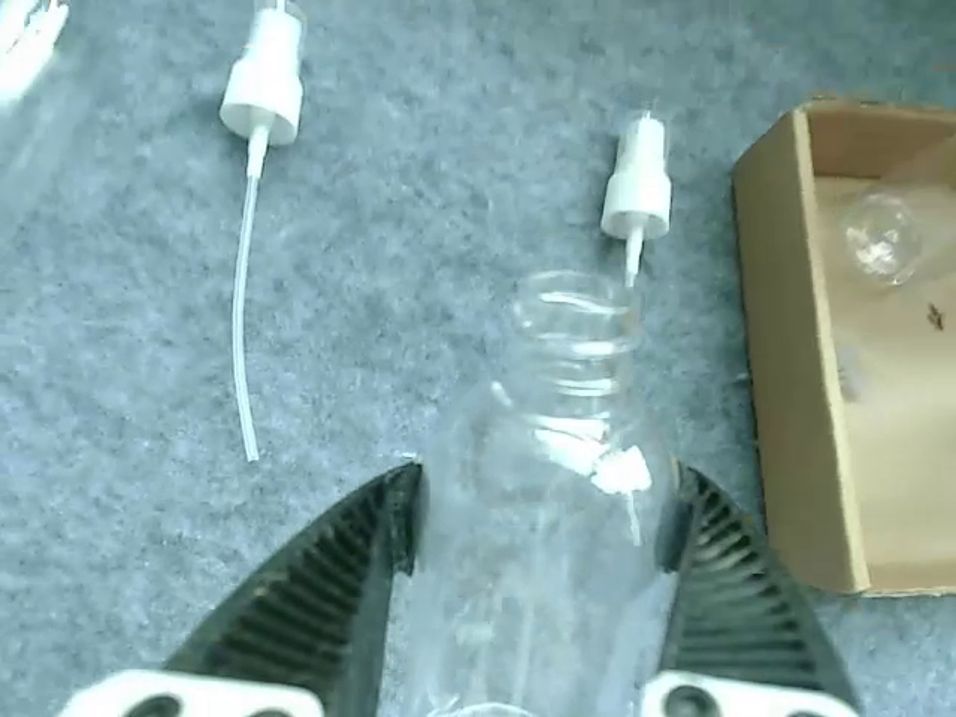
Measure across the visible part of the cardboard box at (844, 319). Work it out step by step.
Real size ≈ 15.6 cm
Edge pixels: (844, 99), (844, 593)
Size in the image = 593 − 99 = 494 px
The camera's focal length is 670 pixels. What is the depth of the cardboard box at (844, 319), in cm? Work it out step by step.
Distance from the camera = focal length × real size / size in the image = 670 × 15.6 / 494 = 21.2 cm
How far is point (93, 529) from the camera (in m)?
0.193
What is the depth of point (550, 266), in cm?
23.6
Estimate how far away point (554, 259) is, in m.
0.236
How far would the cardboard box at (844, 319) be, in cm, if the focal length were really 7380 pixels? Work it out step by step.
Distance from the camera = focal length × real size / size in the image = 7380 × 15.6 / 494 = 233.1 cm
